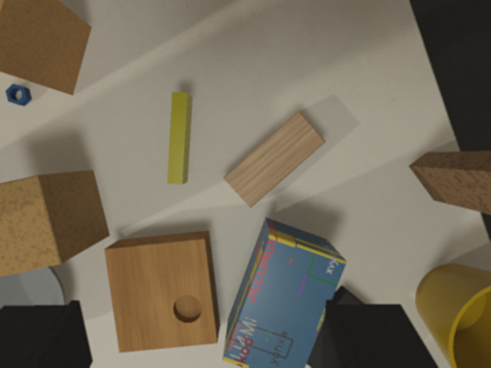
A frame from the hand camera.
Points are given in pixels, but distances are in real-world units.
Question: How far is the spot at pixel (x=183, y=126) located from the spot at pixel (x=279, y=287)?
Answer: 14.4 cm

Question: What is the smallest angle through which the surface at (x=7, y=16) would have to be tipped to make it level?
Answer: 90 degrees

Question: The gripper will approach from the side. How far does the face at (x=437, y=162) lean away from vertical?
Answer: 0 degrees

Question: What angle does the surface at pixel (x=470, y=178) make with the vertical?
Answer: 0 degrees

